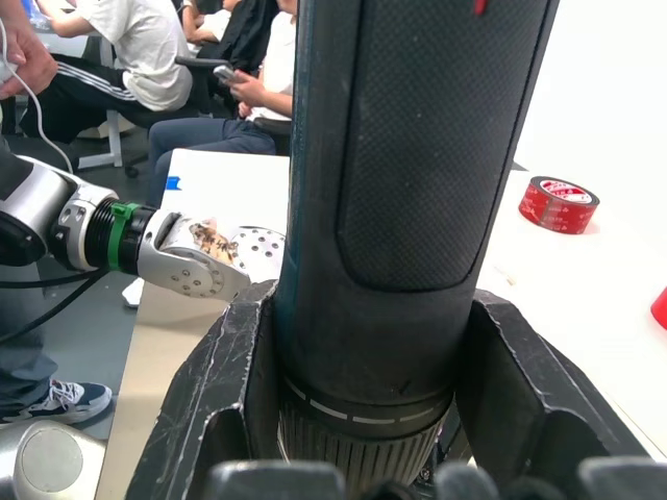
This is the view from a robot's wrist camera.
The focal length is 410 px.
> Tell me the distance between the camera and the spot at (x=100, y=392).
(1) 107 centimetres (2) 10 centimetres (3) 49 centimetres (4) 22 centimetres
1
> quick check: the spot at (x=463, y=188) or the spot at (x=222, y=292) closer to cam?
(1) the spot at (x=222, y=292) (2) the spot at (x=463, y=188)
2
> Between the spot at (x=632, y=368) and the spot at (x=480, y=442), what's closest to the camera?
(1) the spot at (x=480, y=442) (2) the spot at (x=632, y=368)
1
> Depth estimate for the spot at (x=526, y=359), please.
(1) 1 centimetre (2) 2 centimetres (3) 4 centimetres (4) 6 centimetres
4
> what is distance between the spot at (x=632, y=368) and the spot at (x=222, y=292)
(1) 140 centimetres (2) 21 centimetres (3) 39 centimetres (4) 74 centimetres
3
